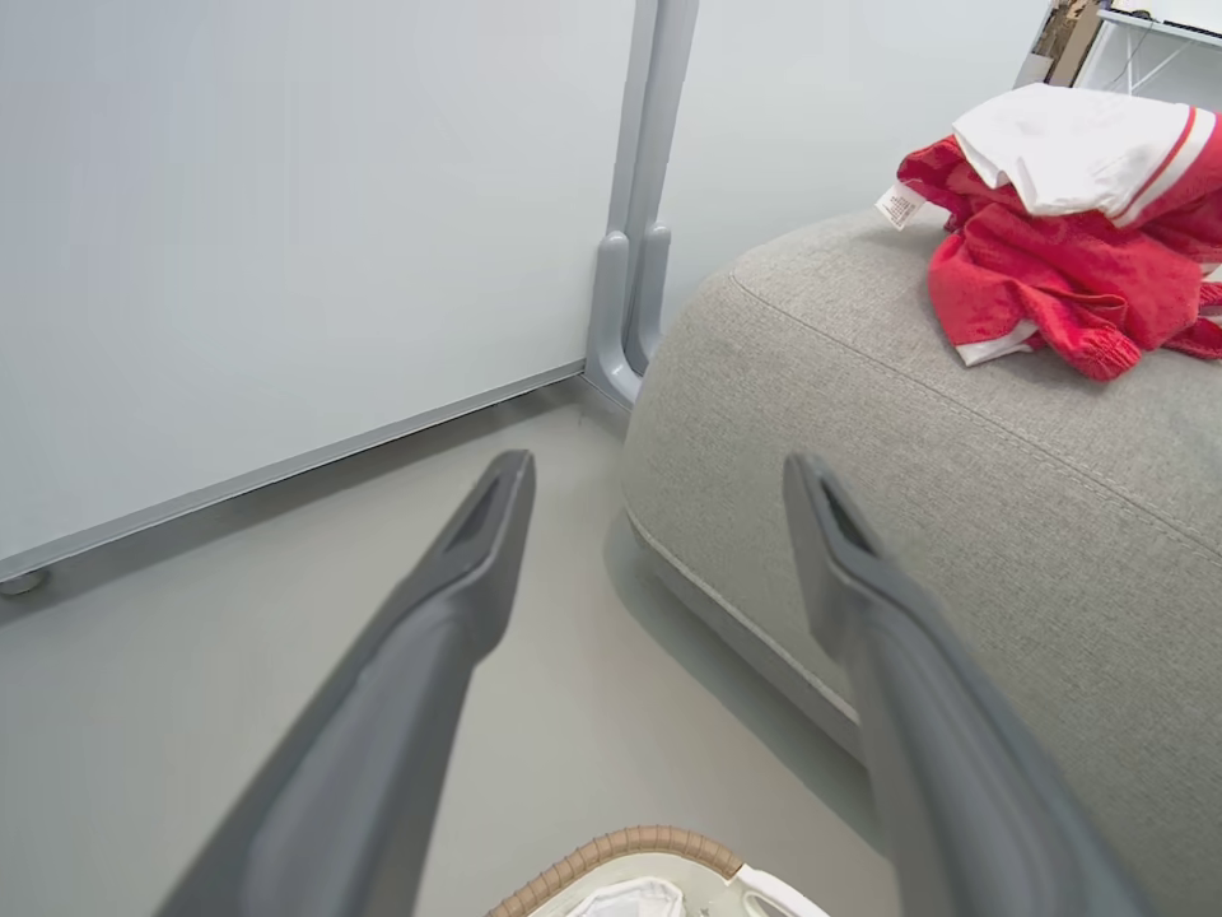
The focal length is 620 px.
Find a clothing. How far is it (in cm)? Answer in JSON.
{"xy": [1073, 241], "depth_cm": 31.8}
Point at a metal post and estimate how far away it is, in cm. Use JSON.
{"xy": [642, 192], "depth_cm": 67.8}
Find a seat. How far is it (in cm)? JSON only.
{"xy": [1099, 510], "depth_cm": 29.1}
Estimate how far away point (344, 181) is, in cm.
45.5
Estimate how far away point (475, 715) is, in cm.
47.7
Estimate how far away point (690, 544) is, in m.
0.462
